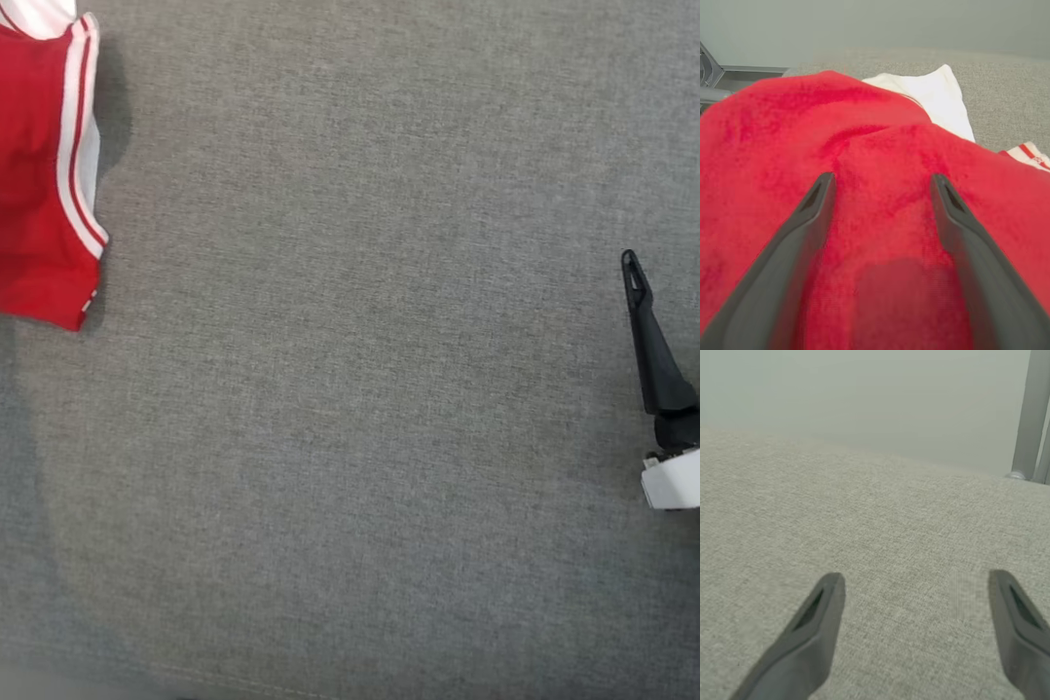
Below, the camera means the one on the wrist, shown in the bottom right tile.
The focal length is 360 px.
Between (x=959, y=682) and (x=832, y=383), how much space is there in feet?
2.199

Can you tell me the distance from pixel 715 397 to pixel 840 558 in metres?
0.845

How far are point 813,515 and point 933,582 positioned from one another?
0.096 m

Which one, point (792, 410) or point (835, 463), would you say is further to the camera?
point (792, 410)

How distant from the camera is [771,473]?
0.292 m

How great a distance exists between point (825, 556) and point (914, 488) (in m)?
0.099

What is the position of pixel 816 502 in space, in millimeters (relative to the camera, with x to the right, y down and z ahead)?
(-38, -14, 244)

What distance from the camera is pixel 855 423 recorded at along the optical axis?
716mm

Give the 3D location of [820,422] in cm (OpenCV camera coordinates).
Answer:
(-10.9, -20.7, 76.4)

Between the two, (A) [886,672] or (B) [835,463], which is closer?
(A) [886,672]

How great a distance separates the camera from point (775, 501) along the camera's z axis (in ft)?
0.813

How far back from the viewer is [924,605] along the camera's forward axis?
154 mm

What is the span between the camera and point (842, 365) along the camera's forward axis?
0.673 meters

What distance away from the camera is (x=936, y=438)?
0.642 m

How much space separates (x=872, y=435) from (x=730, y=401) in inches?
14.94

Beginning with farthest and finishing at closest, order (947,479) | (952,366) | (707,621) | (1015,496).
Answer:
1. (952,366)
2. (947,479)
3. (1015,496)
4. (707,621)

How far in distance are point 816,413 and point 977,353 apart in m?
0.345

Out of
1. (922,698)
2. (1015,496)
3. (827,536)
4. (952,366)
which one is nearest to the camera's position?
(922,698)

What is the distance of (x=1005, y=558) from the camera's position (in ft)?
0.592

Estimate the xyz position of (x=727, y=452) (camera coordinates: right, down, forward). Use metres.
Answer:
(-0.133, -0.065, 0.344)

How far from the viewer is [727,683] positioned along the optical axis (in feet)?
0.422

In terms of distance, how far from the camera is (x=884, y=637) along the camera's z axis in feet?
0.460
